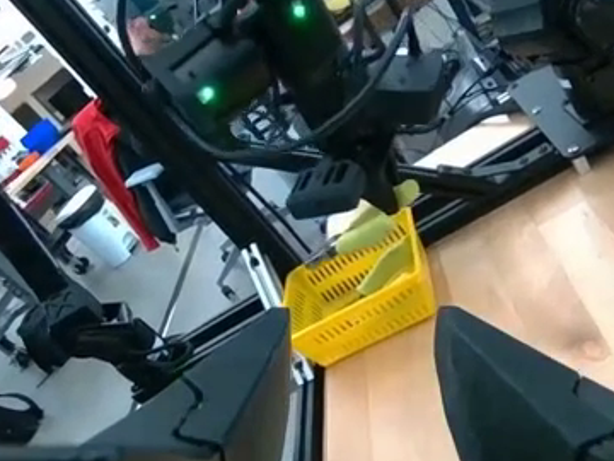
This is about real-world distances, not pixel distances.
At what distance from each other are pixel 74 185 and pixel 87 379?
84.19 inches

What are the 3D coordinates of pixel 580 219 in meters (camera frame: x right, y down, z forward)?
(0.232, -0.009, 0.464)

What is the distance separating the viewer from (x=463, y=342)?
0.088 metres

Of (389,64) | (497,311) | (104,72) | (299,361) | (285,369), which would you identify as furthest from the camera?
(299,361)

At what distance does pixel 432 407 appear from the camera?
0.417 metres

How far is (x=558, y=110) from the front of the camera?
0.556 m

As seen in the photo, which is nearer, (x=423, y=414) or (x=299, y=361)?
(x=423, y=414)

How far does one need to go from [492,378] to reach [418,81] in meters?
0.340

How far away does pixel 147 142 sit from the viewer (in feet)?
1.734

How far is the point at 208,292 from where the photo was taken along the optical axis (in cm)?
312.3

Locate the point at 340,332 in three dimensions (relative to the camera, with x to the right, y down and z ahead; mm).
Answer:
(30, 92, 504)

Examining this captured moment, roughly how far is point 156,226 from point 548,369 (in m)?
2.504

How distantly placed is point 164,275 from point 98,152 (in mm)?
1360

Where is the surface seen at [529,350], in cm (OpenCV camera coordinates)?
(3.3, 1.8, 8.2)

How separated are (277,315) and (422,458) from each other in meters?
0.334

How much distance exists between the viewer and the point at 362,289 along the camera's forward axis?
0.547 m

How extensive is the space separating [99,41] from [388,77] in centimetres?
26.2

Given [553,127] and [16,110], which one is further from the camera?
[16,110]

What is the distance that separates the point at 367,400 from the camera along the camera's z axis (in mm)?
467

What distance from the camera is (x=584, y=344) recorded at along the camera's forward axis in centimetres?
37.3

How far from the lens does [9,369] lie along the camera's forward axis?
366.1 cm

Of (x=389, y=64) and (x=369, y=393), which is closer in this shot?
(x=389, y=64)

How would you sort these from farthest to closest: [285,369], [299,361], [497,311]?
[299,361] > [497,311] > [285,369]
